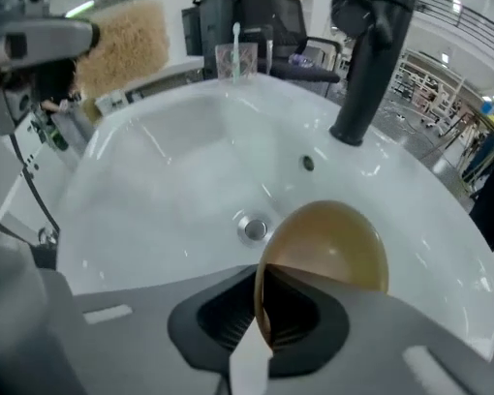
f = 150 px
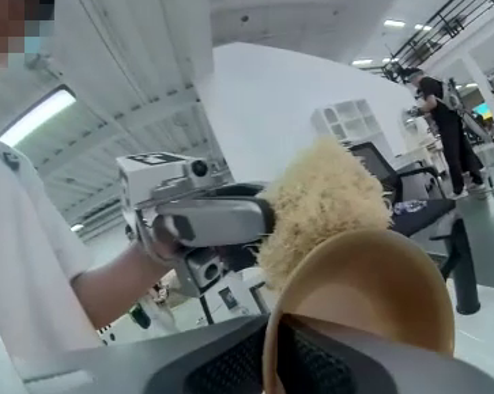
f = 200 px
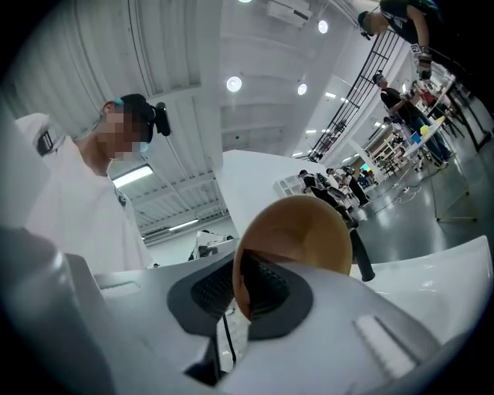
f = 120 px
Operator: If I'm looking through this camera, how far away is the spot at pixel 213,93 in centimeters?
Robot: ~117.7 cm
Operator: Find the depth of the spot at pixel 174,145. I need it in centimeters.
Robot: ~181.8 cm
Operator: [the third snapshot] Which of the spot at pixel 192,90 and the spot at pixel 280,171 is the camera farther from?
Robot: The spot at pixel 280,171
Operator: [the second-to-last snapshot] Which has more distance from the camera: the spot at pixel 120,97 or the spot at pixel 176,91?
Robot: The spot at pixel 176,91
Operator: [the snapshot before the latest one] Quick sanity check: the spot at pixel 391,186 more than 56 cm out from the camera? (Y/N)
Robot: Y
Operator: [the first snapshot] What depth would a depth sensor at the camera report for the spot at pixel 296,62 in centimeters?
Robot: ~70.3 cm
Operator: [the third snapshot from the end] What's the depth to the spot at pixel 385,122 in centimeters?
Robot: ~116.4 cm
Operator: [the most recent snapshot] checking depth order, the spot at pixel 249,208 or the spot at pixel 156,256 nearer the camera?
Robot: The spot at pixel 249,208
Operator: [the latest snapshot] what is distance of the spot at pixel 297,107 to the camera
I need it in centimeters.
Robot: ~500.7 cm
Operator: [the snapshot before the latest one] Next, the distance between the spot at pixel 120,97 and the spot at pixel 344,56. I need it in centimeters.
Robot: ~777.5 cm
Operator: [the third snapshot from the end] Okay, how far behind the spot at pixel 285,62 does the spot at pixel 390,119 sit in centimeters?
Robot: ~43.5 cm
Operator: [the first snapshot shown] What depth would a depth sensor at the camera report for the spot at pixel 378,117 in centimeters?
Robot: ~122.5 cm
